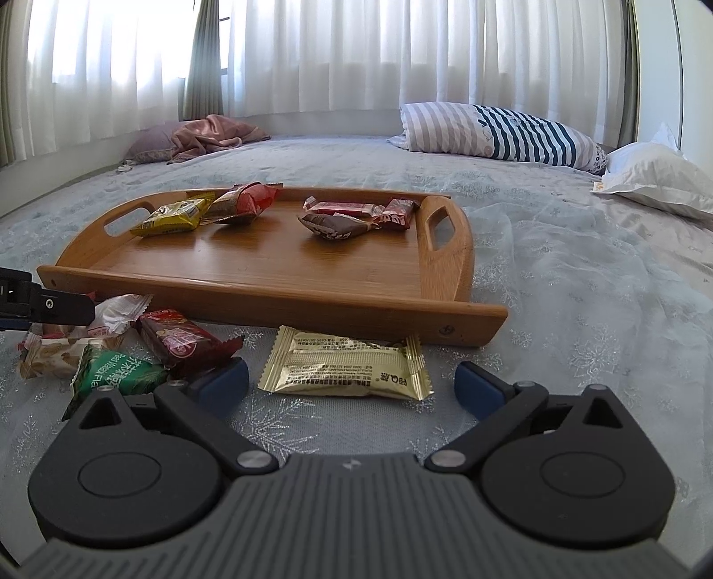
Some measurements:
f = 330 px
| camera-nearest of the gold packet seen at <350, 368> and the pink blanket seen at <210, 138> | the gold packet |
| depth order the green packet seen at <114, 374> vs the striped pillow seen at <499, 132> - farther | the striped pillow |
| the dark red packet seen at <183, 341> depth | 12.9 centimetres |
